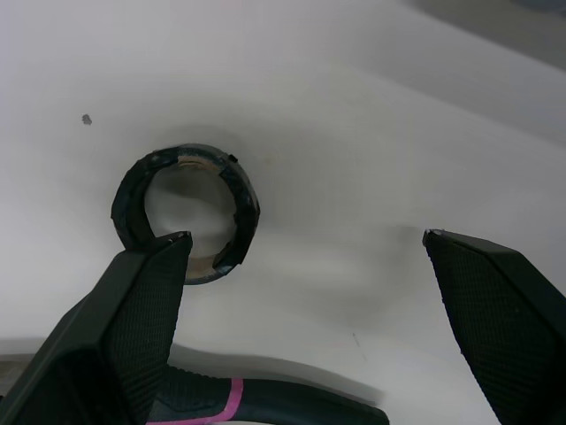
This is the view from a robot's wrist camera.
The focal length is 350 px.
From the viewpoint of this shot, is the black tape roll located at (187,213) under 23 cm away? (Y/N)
Y
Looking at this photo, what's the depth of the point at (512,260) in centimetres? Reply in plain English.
The image puts the point at (512,260) at a depth of 7.1 cm.
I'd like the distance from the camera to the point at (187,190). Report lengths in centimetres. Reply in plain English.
The z-distance from the camera to the point at (187,190) is 11.3 cm.
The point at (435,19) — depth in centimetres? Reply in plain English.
In this image, the depth of the point at (435,19) is roughly 9.3 cm.
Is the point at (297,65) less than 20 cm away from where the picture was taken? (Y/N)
Y
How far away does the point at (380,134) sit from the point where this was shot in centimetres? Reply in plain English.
Relative to the camera, the point at (380,134) sits at a depth of 10.8 cm.
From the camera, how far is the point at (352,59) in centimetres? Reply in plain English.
The image puts the point at (352,59) at a depth of 10.0 cm.
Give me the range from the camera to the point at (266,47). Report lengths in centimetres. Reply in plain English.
The point at (266,47) is at a depth of 10.1 cm.
